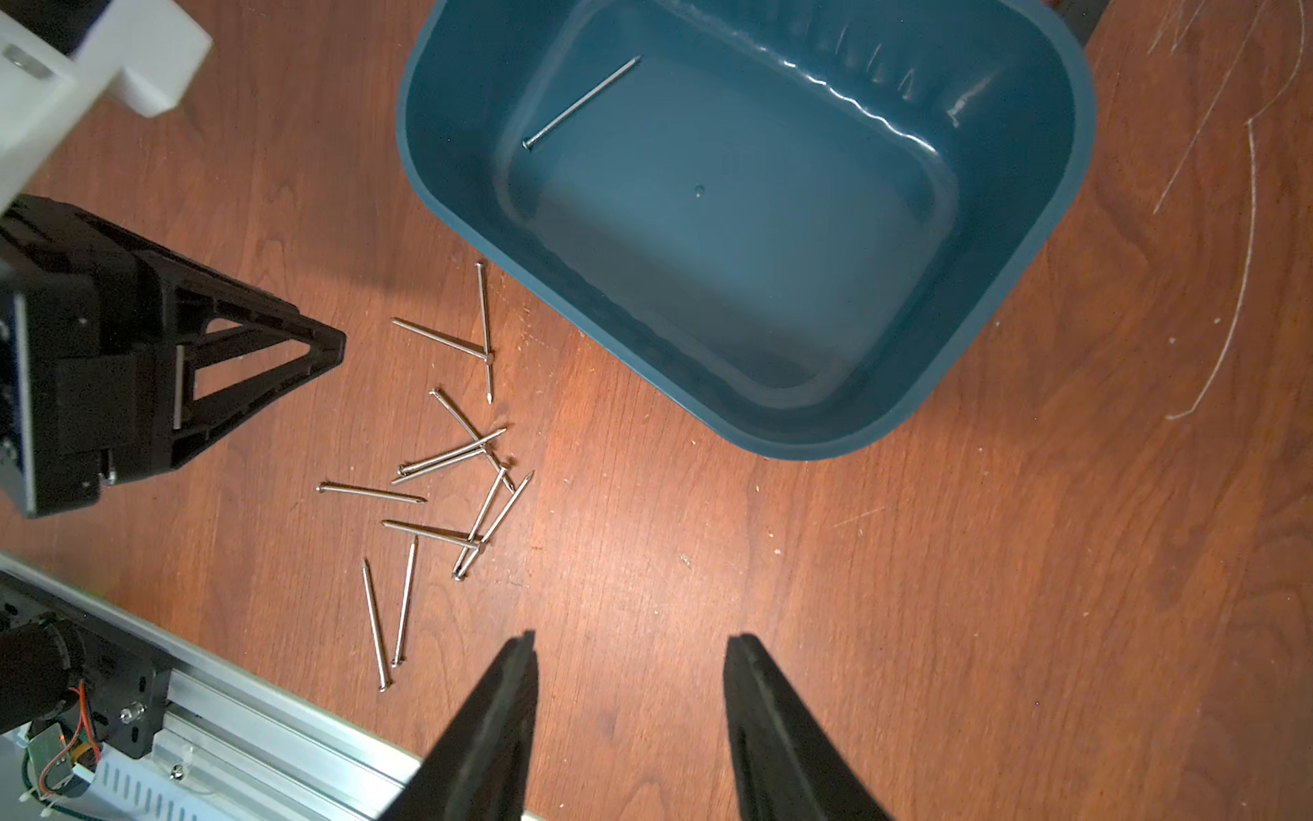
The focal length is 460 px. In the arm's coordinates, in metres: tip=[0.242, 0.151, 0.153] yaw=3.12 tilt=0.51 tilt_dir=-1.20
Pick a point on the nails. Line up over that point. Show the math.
Nails: at (455, 460)
Where the gripper would land: (702, 515)
Error right in the picture ≈ -0.139 m
Error up in the picture ≈ 0.022 m
Picture right, in the arm's axes = (cos(yaw), sin(yaw)) = (cos(3.12), sin(3.12)) = (-1.000, 0.022)
Picture up, in the arm's axes = (-sin(yaw), cos(yaw)) = (-0.022, -1.000)
Move = error right × picture right + error up × picture up = -0.139 × (-1.000, 0.022) + 0.022 × (-0.022, -1.000) = (0.139, -0.025) m
New position = tip + move = (0.242, 0.151) + (0.139, -0.025) = (0.381, 0.126) m
Length of the move = √(0.139² + (-0.025)²) = 0.141 m
Already lined up (within 0.02 m)? 0.141 ≥ 0.02, so no
